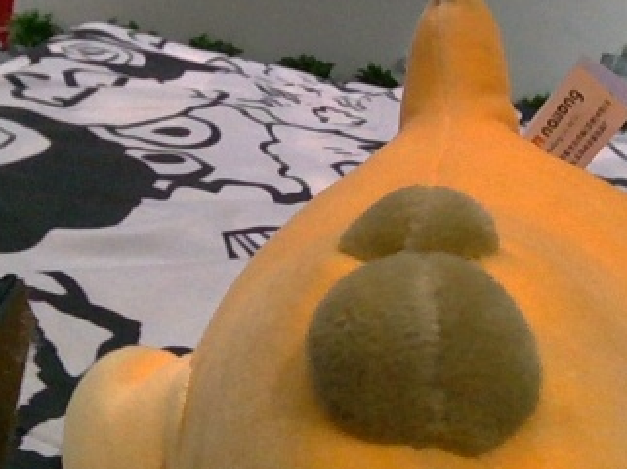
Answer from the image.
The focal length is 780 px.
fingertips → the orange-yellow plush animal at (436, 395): 3.0 cm
